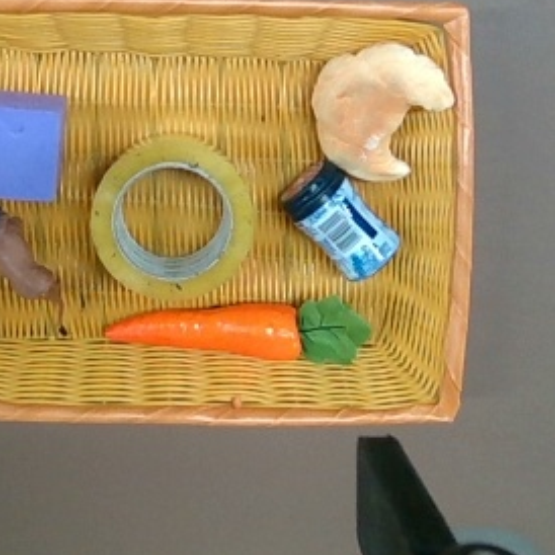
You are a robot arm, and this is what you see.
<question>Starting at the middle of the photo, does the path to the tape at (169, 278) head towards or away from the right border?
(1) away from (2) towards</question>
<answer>1</answer>
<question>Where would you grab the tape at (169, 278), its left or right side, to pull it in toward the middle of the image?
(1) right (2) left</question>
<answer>1</answer>
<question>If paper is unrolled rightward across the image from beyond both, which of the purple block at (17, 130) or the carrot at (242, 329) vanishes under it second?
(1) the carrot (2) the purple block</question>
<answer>1</answer>
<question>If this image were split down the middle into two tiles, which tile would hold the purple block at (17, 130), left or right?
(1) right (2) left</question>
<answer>2</answer>
